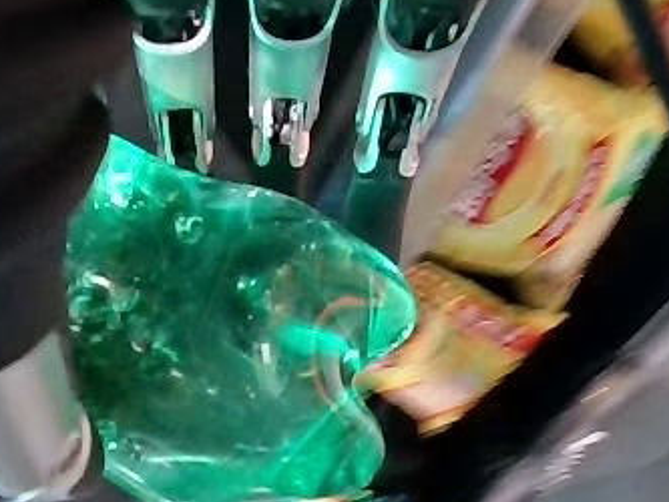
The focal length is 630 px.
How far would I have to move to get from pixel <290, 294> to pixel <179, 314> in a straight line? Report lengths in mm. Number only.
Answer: 21
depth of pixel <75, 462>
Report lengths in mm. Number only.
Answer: 88
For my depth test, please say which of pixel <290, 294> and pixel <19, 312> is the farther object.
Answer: pixel <290, 294>
